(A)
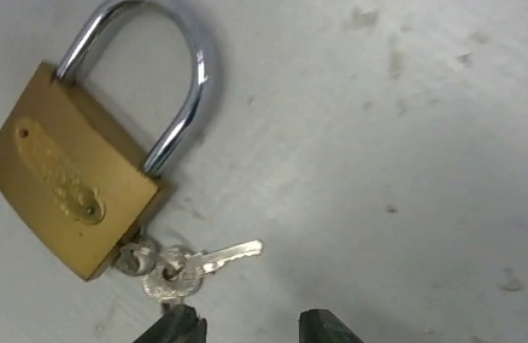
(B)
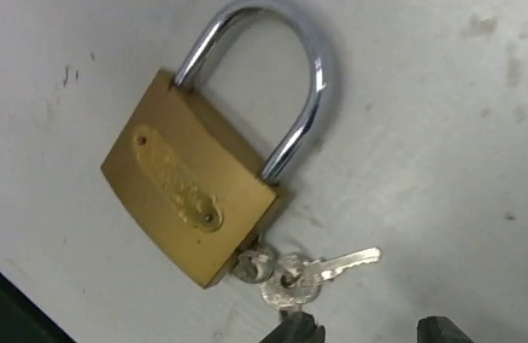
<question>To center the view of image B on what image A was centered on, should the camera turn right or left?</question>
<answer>Right</answer>
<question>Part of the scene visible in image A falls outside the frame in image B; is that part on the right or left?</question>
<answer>Right</answer>
